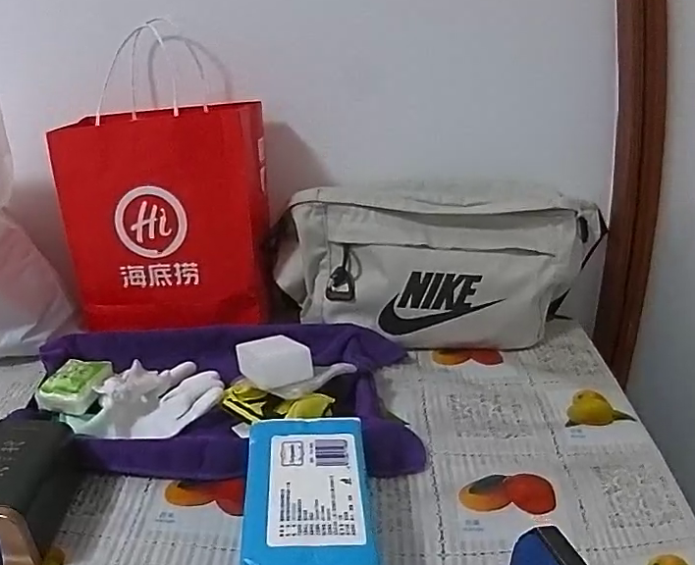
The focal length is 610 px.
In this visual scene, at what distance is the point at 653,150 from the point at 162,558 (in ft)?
2.431

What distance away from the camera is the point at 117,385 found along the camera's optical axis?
533mm

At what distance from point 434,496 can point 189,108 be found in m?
0.527

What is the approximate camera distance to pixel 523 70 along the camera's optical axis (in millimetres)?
735

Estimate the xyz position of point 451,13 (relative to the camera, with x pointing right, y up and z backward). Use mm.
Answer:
(138, 340, -706)

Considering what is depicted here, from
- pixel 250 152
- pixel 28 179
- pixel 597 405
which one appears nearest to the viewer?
pixel 597 405

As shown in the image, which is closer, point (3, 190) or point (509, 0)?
point (3, 190)

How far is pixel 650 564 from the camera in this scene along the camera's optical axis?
1.288ft

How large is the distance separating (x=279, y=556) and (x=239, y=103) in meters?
0.540

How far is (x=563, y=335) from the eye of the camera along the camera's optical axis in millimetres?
737

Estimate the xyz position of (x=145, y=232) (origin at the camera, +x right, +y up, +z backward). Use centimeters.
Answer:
(-22.6, 5.9, -65.7)

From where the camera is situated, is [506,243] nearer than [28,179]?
Yes

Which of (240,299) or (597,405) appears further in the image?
(240,299)

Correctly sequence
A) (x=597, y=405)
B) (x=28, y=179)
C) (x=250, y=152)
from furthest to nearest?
(x=28, y=179) → (x=250, y=152) → (x=597, y=405)

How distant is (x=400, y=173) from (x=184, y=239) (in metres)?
0.292

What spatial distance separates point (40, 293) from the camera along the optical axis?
2.183 feet

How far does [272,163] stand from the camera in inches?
30.04

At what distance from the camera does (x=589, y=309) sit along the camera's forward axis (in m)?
0.861

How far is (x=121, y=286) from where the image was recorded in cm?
68.5

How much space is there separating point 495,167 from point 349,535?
55.6 centimetres

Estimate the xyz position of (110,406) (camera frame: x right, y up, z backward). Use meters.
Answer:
(-0.221, -0.115, -0.528)

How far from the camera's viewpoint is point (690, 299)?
2.213ft

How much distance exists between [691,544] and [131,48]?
80.4 cm
